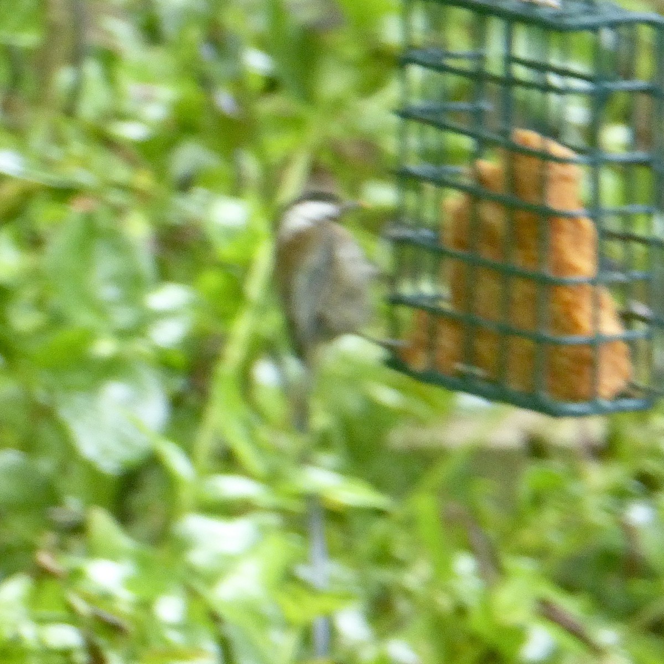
- Please estimate the real-world length of the orange suet block seen at (524, 289), taking its longest visible dimension.
- Probably 109 millimeters.
- Before I pick it up, is the small bird seen at (321, 272) wider than 23 millimeters? Write 1 for yes and 0 for no.
- 1
- In this picture, how far from the camera is the green leaf seen at (114, 415)?
- I'd estimate 959 millimeters.
- How much jaw opening does the green leaf seen at (114, 415) require?
- I'd estimate 46 millimeters.
- Please report the distance between the lens and the orange suet block seen at (524, 289).
- Approximately 912 millimeters.
